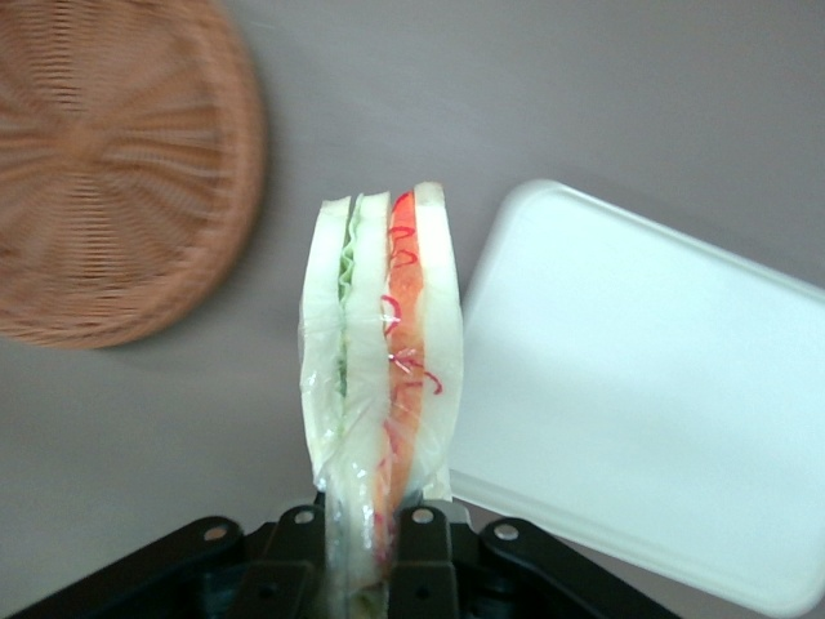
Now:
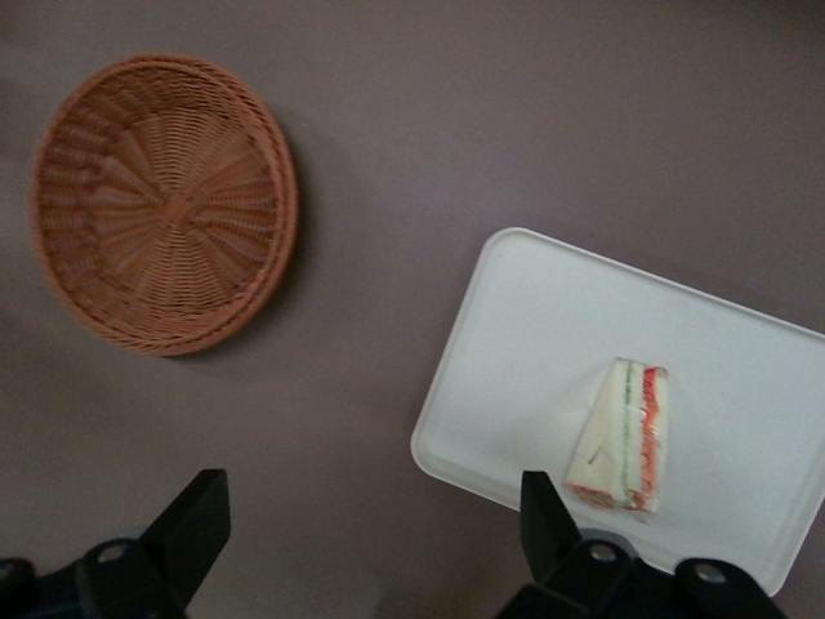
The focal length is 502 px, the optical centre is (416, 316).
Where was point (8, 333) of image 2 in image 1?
out of view
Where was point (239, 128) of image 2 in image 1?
[165, 24]
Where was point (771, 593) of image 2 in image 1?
[803, 597]
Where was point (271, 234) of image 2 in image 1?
[219, 181]
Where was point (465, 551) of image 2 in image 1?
hidden
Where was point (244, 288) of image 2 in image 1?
[186, 255]
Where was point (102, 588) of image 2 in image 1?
on the gripper
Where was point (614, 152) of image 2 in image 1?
[675, 87]
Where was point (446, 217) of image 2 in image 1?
[458, 165]
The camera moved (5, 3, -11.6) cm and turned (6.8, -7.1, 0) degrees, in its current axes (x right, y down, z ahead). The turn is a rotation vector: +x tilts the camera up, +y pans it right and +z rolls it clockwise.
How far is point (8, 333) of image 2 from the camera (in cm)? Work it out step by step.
In image 1: out of view, so can't triangulate
Estimated depth ≈ 58.3 cm
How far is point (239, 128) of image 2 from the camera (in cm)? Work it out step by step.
In image 1: (165, 24)
Lens distortion: small
Corrected for the turn = (165, 24) rotated by (-6.8, 7.1, 0) degrees = (250, 111)
Parallax in y = 111 - 128 = -17 px
Pixels from centre = 111 - 316 = -205 px
Depth = (focal length · move down - pixels from centre · move ahead) / parallax = (502 · 3 - (-205) · (-11.6)) / (-17) = (1506 - 2378) / (-17) = -872 / (-17) = 51.3 cm
